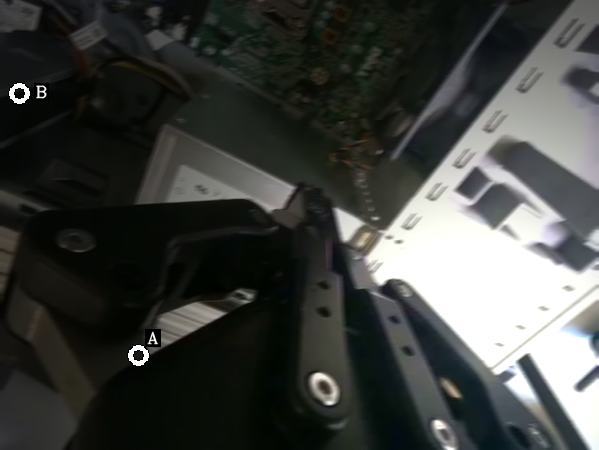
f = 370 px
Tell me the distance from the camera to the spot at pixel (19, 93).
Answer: 229 mm
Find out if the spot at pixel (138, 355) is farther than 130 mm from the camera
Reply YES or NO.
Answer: NO
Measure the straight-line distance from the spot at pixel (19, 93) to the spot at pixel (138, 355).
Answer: 240 mm
